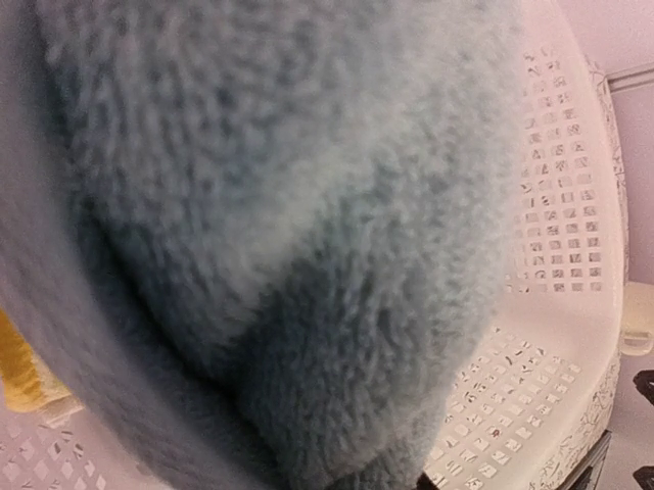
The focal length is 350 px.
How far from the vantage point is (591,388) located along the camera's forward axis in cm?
16.8

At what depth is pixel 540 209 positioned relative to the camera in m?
0.203

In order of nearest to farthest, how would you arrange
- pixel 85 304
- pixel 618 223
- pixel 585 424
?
pixel 85 304, pixel 618 223, pixel 585 424

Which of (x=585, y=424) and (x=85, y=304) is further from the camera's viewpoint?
(x=585, y=424)

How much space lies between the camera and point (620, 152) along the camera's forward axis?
452 mm

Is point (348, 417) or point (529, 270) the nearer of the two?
point (348, 417)

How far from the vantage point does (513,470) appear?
140 millimetres

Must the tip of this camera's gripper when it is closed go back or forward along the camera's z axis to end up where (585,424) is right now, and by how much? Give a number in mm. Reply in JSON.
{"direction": "forward", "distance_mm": 307}

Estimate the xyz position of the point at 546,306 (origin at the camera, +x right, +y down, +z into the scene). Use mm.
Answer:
(160, 48, 213)

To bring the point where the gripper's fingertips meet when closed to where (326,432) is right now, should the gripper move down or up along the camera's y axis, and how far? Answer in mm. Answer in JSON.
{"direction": "up", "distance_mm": 20}

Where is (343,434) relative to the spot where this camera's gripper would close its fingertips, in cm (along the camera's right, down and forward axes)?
(0.3, -2.0, -4.3)

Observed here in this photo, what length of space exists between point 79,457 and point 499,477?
224 millimetres

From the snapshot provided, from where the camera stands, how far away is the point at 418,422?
5.4 centimetres

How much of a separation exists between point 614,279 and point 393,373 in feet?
0.705

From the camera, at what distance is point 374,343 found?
49 mm

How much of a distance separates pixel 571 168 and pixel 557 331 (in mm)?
113

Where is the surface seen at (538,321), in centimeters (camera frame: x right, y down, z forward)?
(15.6, 5.9, 21.7)

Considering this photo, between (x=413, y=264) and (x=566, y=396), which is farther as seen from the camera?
(x=566, y=396)

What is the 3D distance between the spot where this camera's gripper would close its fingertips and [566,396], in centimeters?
17.7

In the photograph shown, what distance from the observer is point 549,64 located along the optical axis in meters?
0.165

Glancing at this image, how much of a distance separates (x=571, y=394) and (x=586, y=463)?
0.542 metres

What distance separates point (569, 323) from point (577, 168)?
0.106 m

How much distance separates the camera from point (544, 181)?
197 millimetres

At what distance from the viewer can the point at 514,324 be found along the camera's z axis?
0.229 metres

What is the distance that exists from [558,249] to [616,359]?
0.503 metres

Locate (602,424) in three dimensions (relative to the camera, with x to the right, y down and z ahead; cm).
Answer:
(53.5, 35.4, 45.5)

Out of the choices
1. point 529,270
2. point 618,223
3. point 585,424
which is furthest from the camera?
point 585,424
